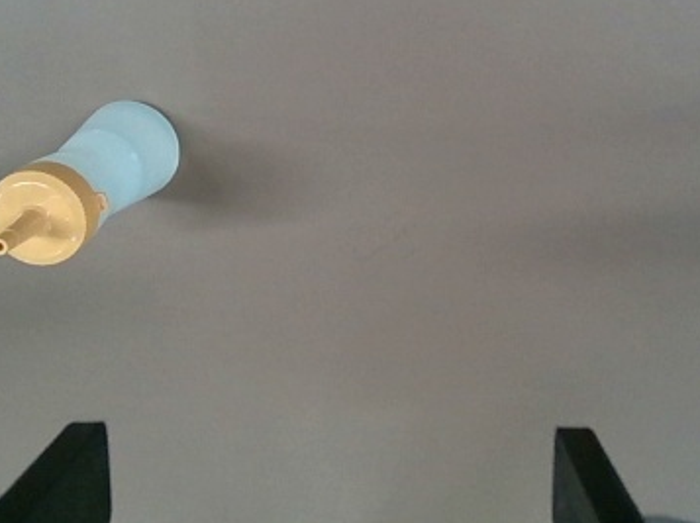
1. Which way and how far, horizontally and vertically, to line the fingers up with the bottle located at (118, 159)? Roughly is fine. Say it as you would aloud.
left: one hundred forty-six millimetres, up: thirty-one millimetres
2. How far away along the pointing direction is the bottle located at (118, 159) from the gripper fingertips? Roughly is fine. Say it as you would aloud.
two hundred ninety-three millimetres
